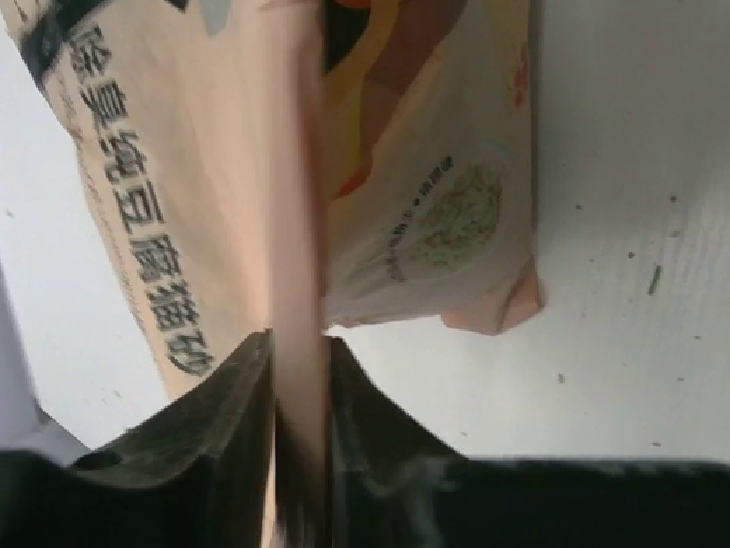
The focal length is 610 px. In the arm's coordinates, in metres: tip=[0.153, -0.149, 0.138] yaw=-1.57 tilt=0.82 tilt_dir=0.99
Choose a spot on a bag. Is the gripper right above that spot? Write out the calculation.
Bag: at (121, 9)
Where the gripper would land: (537, 205)
Offset right in the image ≈ -0.048 m
Offset up in the image ≈ 0.074 m
Image right, in the arm's axes = (cos(yaw), sin(yaw)) = (cos(-1.57), sin(-1.57)) = (0.001, -1.000)
Image up, in the arm's axes = (-sin(yaw), cos(yaw)) = (1.000, 0.001)
Move = offset right × image right + offset up × image up = -0.048 × (0.001, -1.000) + 0.074 × (1.000, 0.001) = (0.074, 0.048) m
New position = tip + move = (0.153, -0.149) + (0.074, 0.048) = (0.227, -0.101) m
Length of the move = √(0.074² + 0.048²) = 0.088 m
Lined up (within 0.02 m)? 0.088 ≥ 0.02, so no
